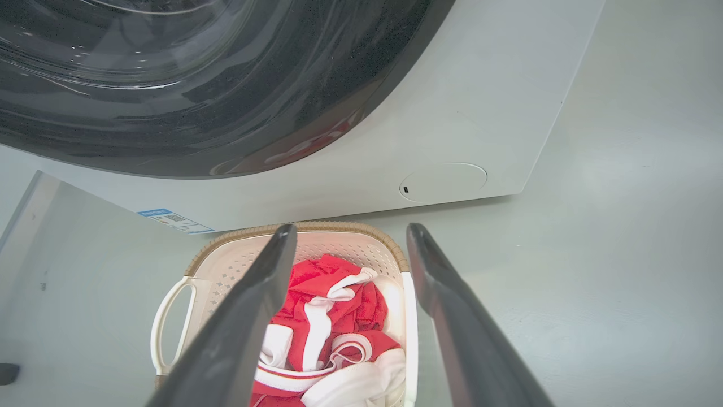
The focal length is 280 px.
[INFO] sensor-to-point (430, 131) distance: 30 cm
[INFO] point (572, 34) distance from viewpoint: 20 cm
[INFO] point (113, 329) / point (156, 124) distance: 55 cm
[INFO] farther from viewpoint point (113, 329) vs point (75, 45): Point (113, 329)
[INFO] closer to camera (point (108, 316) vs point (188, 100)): Point (188, 100)
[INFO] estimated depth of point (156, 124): 27 cm
